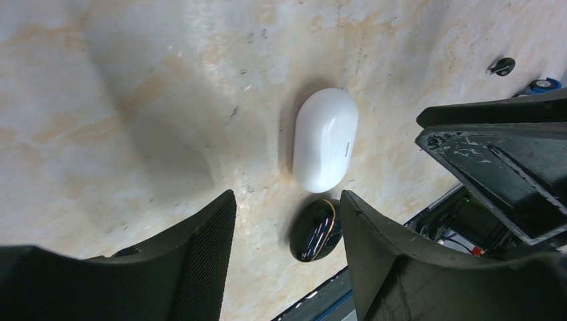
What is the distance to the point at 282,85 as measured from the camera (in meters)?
0.15

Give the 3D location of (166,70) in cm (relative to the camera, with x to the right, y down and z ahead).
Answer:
(-4.8, -3.6, 11.5)

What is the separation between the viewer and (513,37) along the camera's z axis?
0.29 m

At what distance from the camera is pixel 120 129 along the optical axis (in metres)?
0.12

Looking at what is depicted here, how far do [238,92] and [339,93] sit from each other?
5.8cm

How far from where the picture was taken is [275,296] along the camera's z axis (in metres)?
0.26

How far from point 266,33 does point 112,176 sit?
0.09 m

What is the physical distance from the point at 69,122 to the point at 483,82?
0.35 m

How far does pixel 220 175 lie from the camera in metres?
0.16

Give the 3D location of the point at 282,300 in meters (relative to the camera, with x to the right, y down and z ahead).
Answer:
(-0.006, 0.135, 0.277)

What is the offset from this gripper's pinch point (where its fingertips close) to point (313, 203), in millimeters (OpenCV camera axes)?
(19, 13, 65)

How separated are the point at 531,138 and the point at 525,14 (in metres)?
0.22

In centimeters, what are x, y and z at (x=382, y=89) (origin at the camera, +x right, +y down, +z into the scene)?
(6.6, -5.0, 20.4)

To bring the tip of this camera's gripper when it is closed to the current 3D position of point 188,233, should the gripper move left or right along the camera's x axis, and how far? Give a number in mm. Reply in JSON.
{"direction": "left", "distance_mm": 31}

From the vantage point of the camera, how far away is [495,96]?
0.34 m

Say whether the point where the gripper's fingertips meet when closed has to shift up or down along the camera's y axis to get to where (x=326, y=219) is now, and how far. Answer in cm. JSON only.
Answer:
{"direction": "down", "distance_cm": 2.3}

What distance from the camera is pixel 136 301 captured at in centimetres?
5.4

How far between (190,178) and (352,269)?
8.9 cm

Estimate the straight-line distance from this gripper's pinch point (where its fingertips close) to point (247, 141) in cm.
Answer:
3.8

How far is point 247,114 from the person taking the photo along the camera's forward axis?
0.485 feet

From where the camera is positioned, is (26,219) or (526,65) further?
(526,65)

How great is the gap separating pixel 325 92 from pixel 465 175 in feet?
0.30

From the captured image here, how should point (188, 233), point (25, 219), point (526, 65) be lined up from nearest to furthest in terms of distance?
point (188, 233) < point (25, 219) < point (526, 65)

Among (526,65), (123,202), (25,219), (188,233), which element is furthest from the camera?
(526,65)

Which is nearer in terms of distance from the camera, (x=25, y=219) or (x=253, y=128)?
(x=25, y=219)

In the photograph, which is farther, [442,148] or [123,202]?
[442,148]

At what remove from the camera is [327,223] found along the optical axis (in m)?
0.21
